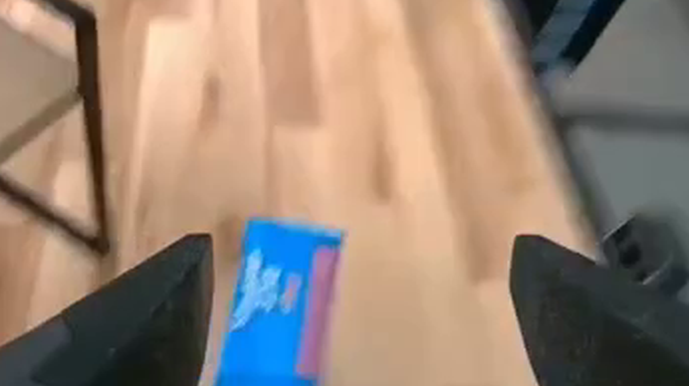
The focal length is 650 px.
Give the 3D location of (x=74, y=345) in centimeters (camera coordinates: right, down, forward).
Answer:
(-2.8, 1.6, 6.6)

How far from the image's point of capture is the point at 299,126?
0.480 metres

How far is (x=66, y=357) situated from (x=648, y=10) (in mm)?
822

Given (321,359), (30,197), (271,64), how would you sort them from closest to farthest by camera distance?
1. (321,359)
2. (30,197)
3. (271,64)

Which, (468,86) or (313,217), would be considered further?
(468,86)

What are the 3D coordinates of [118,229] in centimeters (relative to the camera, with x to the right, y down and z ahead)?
(-14.0, 2.3, 39.3)

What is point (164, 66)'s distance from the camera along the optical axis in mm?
480

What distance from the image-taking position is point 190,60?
49.1 centimetres

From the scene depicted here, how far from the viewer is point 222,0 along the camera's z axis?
21.31 inches

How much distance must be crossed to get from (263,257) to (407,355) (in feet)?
0.546

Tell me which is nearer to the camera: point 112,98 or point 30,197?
point 30,197

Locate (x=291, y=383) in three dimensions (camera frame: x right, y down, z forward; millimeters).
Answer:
(-20, 69, 239)

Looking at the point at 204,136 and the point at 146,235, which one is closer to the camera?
the point at 146,235

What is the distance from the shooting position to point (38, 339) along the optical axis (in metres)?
0.066

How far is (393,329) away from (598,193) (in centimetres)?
21.5

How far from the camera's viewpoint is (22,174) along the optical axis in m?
0.398

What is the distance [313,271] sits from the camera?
0.263 metres

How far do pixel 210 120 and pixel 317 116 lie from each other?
0.269 feet

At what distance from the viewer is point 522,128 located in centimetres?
53.8

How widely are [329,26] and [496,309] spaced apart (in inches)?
10.95

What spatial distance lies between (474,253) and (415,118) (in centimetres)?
12.4

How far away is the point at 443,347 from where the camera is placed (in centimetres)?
40.3

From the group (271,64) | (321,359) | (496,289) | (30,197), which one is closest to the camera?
(321,359)
